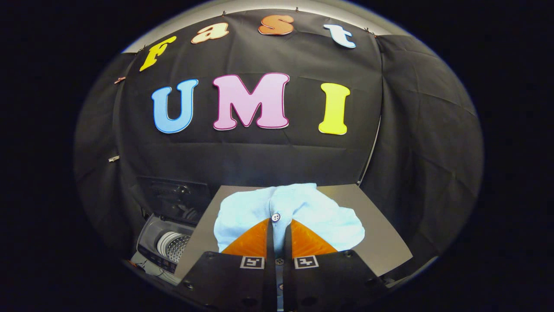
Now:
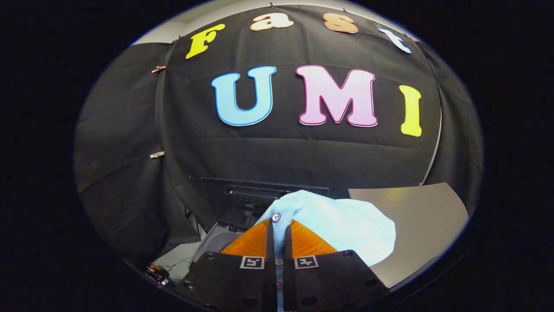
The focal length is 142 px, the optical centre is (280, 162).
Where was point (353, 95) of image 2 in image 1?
[263, 99]
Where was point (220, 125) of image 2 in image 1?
[157, 132]
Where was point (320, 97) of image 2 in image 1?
[231, 104]
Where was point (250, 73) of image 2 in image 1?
[178, 86]
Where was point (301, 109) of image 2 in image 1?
[215, 116]
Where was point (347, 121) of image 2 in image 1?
[257, 125]
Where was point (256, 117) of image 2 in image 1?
[181, 125]
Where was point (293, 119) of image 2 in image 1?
[210, 125]
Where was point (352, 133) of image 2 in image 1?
[263, 135]
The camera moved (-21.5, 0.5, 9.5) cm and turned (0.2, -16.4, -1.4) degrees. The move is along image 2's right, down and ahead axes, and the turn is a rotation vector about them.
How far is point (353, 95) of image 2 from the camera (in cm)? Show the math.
Same point in image 1: (263, 99)
Lens distortion: too large to triangulate
Estimated depth ≈ 48.3 cm
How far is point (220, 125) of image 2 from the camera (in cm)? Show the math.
Same point in image 1: (157, 132)
Lens distortion: too large to triangulate
Estimated depth ≈ 63.4 cm
